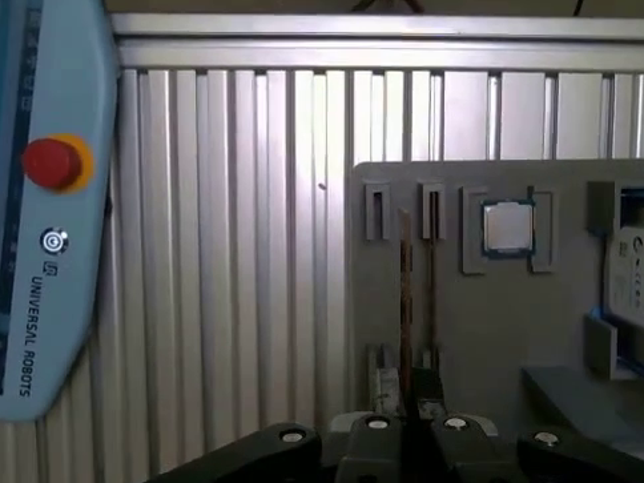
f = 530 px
[request] Is it the gray holder at pixel x=466, y=350 or the point at x=210, y=479 that's closer to the camera?
[reply] point at x=210, y=479
[request] Find the distance between the point at x=109, y=278 and the camera. [centimeters] Leave out the unit.
[reply] 37.5
[request] how far away is the point at x=87, y=461 from the camera in this shot
[centimeters] Leave out the unit.
[reply] 39.1
[request] At what distance from the camera does the point at x=248, y=208 appear? [centimeters] Leave out the unit.
[reply] 36.4
[request] dist the point at x=310, y=345 to the gray holder at pixel x=466, y=350? [centimeters] Leave out the unit.
[reply] 10.8
[request] Estimate depth: the point at x=584, y=75. [centimeters] Leave out the unit.
[reply] 34.1
[request] Q: distance between the point at x=210, y=479 and the point at x=109, y=278? [centimeters] Leave out the unit.
[reply] 31.1
[request] What's the distance to the point at x=310, y=345 from the camera position? [centimeters] Leave out the unit.
[reply] 37.2
